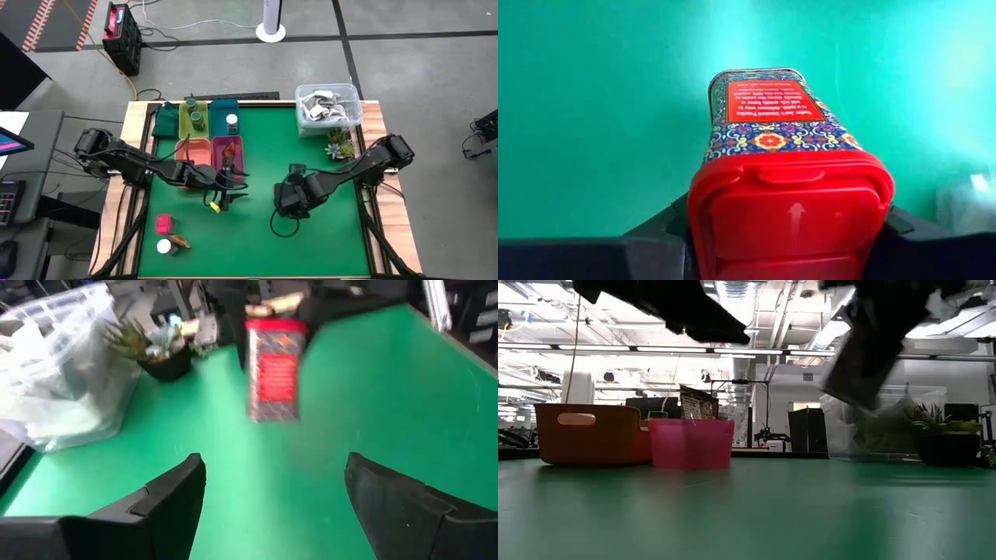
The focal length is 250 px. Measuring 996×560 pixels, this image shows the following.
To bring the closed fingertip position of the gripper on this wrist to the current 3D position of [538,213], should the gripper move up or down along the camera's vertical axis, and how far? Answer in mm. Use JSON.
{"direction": "down", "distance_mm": 33}

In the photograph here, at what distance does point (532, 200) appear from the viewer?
0.179 m

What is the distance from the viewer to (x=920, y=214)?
303mm

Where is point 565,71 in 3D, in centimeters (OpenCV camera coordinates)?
(-13.1, -5.0, 17.6)

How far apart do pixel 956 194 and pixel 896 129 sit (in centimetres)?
11.2

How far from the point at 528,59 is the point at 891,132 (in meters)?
0.324

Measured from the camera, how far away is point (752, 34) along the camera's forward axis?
21.4cm

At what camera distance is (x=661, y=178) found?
0.672ft

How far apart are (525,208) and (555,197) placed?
19 mm

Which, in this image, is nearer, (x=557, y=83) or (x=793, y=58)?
(x=557, y=83)

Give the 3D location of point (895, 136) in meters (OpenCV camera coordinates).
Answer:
(0.159, -0.006, 0.277)

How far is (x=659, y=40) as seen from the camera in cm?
19.2

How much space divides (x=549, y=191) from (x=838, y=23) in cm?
28.0

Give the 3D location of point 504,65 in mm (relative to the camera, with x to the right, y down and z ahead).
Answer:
(-163, -51, 165)

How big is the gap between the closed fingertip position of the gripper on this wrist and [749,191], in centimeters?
5.7

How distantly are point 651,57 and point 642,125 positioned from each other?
0.052 meters

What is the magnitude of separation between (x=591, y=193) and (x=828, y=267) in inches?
7.39

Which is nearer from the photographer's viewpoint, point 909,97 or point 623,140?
point 623,140

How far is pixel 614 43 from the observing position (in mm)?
183

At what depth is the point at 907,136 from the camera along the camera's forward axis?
282 millimetres

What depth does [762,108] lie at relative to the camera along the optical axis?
0.265ft

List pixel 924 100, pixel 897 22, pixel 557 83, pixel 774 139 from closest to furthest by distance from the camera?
pixel 774 139 < pixel 557 83 < pixel 897 22 < pixel 924 100

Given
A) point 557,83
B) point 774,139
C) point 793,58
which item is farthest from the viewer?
point 793,58

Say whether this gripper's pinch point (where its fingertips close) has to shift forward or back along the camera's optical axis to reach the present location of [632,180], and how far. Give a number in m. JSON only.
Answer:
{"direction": "forward", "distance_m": 0.089}

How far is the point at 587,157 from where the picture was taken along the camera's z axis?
186mm

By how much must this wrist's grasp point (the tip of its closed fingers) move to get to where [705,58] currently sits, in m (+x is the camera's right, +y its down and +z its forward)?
(-0.048, -0.087, 0.095)
